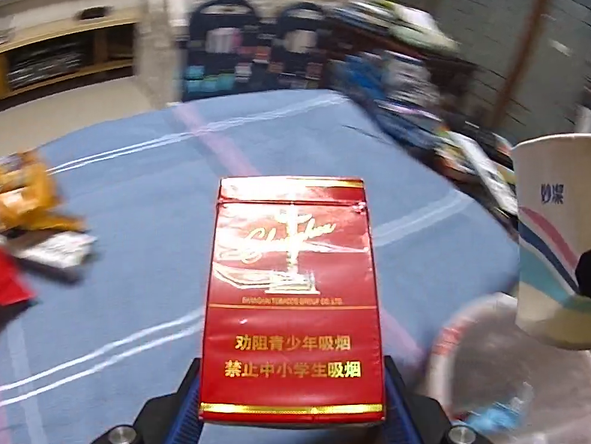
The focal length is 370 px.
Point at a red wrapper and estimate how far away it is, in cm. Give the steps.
Pixel: (290, 341)
Edges: (207, 301), (377, 301)
Span in pixels = 377 − 207 = 170 px
Actual span ≈ 5.3 cm
Distance from the camera = focal length × actual span ÷ span in pixels = 370 × 5.3 ÷ 170 = 11.5 cm
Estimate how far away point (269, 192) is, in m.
0.129
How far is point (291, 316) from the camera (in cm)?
11.1
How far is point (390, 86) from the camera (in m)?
0.606
